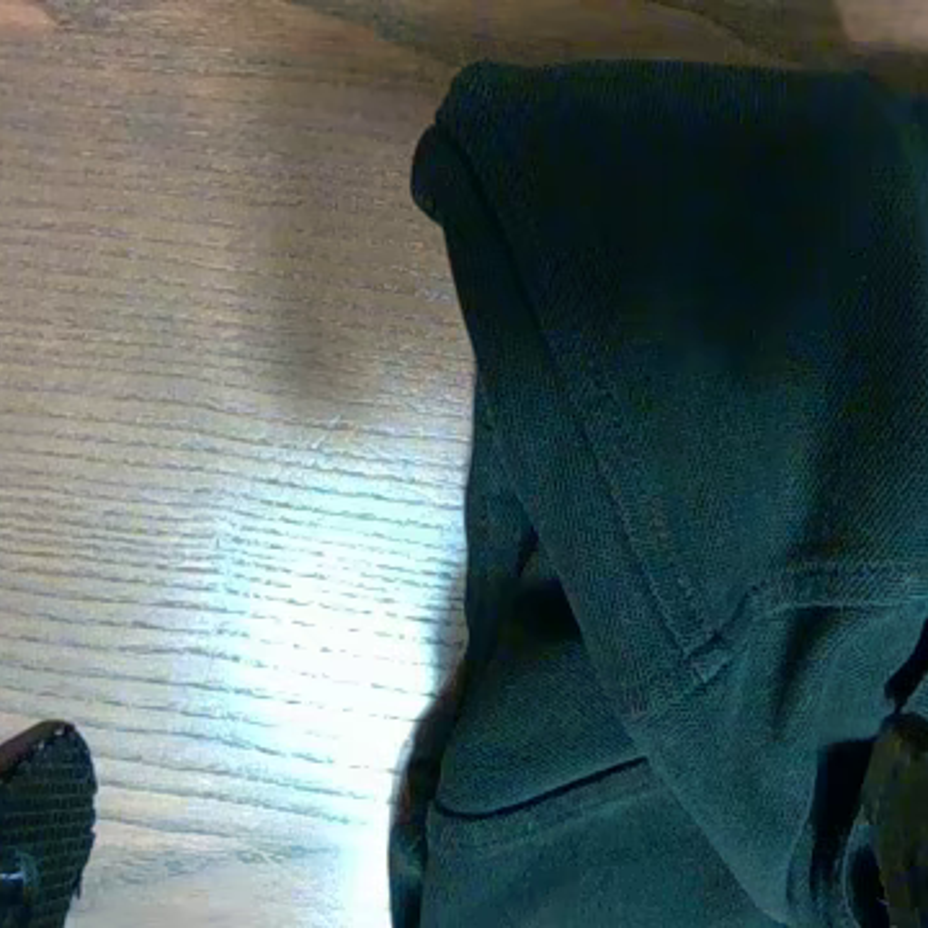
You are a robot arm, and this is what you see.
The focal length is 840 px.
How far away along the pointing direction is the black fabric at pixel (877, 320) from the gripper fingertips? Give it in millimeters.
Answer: 70 mm more.
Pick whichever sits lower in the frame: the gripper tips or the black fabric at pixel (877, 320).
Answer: The gripper tips are lower in the frame.
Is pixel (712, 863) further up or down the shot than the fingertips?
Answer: Pixel (712, 863) is further down in the shot.
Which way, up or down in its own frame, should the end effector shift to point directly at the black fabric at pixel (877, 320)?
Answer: Shift up.
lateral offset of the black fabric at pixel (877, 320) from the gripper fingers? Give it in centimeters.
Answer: 7.3 cm to the right, more or less.
